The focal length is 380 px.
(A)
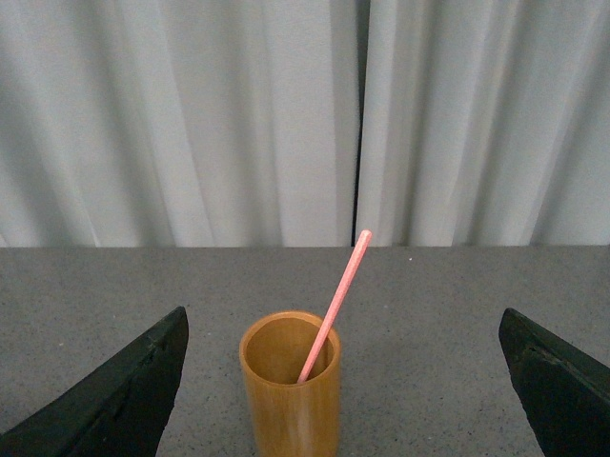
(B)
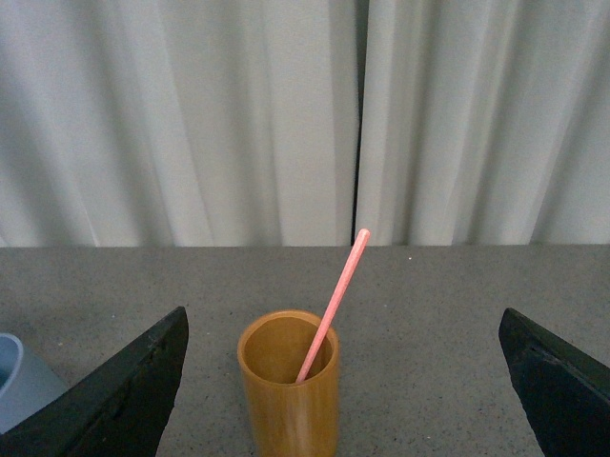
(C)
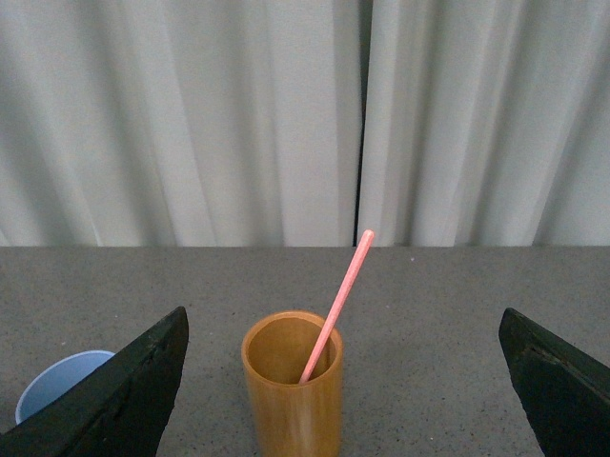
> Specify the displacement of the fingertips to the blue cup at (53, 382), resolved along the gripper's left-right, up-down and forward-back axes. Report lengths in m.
left by 0.225 metres, then down by 0.203 metres, then forward by 0.139 metres
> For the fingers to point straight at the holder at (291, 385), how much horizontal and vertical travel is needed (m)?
left by 0.019 metres, then down by 0.163 metres
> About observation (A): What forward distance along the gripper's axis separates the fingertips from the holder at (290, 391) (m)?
0.103 metres
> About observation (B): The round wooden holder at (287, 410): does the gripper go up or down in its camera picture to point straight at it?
down
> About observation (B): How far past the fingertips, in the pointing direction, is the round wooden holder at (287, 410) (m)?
0.103 metres
